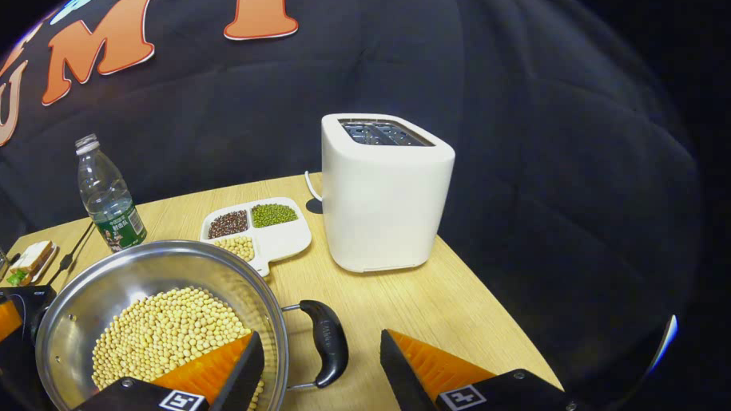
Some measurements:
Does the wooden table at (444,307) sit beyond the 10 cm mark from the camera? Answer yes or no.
Yes
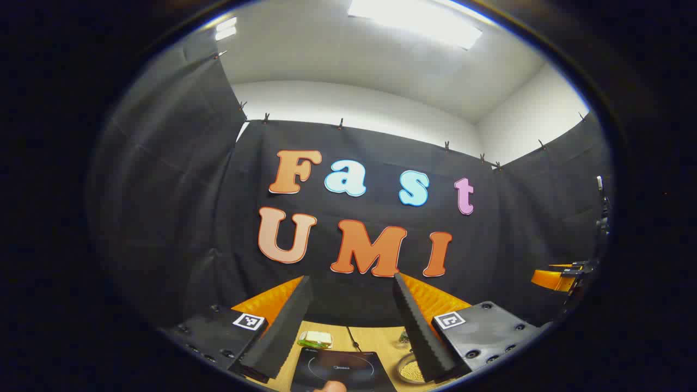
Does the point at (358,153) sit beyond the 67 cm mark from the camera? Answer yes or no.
Yes
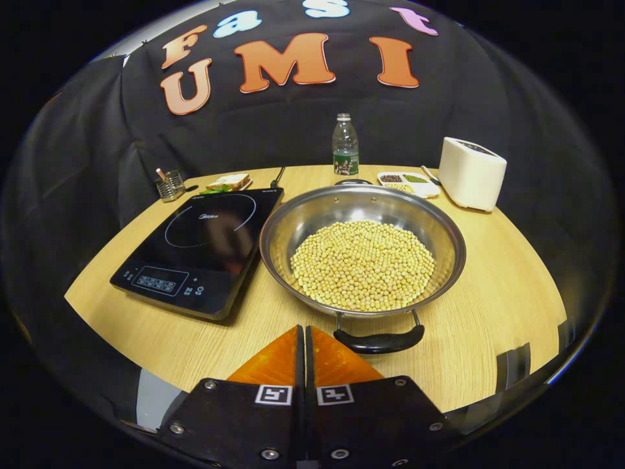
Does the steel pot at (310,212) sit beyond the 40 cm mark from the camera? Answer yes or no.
No
